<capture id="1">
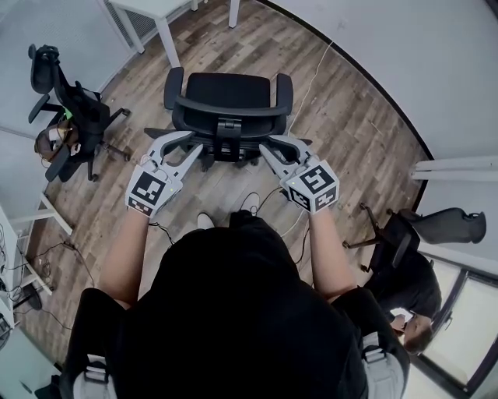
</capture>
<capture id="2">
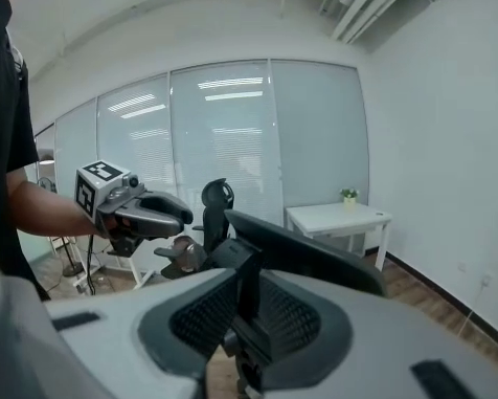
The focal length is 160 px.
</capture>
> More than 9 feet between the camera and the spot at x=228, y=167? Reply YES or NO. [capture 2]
NO
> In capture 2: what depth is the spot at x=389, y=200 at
The camera is separated from the spot at x=389, y=200 by 4.8 feet.
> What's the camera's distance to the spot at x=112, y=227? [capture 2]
Measured from the camera, the spot at x=112, y=227 is 0.6 feet away.
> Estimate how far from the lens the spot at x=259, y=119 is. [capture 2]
Measured from the camera, the spot at x=259, y=119 is 4.9 feet away.
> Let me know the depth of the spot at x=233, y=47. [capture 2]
The z-distance from the camera to the spot at x=233, y=47 is 4.2 feet.
